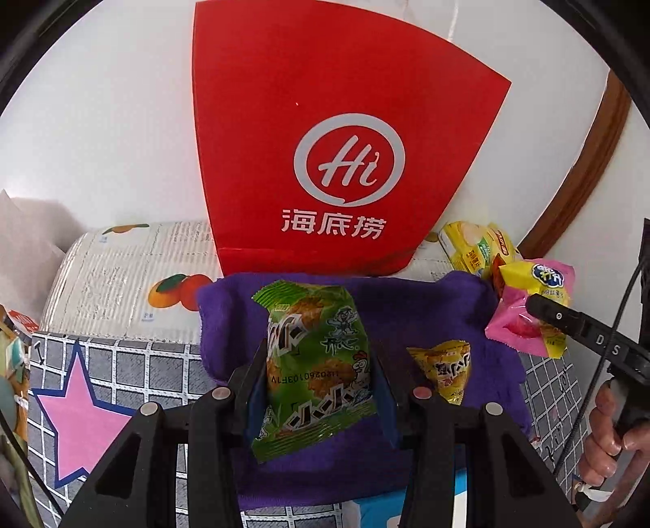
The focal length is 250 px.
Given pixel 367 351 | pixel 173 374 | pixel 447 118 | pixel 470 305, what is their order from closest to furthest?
pixel 367 351
pixel 447 118
pixel 173 374
pixel 470 305

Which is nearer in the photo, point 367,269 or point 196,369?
point 196,369

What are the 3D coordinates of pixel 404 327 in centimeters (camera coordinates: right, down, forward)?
(9.5, 5.1, 27.1)

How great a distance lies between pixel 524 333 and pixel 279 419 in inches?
8.51

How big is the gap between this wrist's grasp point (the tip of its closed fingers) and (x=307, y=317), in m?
0.04

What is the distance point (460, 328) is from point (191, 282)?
33.4 centimetres

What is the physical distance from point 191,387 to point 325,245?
0.19 meters

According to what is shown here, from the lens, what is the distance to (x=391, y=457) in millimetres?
186

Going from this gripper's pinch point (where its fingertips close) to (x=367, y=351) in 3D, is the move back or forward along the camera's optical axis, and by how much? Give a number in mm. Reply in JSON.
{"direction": "back", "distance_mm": 29}

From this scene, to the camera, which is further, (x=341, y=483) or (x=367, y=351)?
(x=341, y=483)

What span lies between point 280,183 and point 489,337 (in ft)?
0.73

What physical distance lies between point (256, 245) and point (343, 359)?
0.569ft

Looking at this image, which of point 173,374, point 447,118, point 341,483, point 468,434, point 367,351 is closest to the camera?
point 468,434

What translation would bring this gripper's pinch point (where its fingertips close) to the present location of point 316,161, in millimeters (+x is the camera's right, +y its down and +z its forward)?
(-3, -122, 35)

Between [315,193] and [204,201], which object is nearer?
[315,193]

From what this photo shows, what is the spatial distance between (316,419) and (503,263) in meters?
0.36

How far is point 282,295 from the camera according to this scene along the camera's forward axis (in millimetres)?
108

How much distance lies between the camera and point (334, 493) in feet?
0.47

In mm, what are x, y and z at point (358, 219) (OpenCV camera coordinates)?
(35, -56, 220)

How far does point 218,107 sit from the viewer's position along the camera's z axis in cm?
12.0

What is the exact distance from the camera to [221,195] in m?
0.18

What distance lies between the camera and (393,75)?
0.11 metres

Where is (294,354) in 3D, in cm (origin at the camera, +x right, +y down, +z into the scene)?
(-1.0, 2.7, 9.1)

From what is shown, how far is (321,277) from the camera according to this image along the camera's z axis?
0.25m

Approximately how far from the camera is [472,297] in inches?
11.25

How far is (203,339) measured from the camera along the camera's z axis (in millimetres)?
193

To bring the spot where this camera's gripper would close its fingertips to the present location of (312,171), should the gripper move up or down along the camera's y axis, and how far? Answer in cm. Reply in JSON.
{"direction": "up", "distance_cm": 11.7}
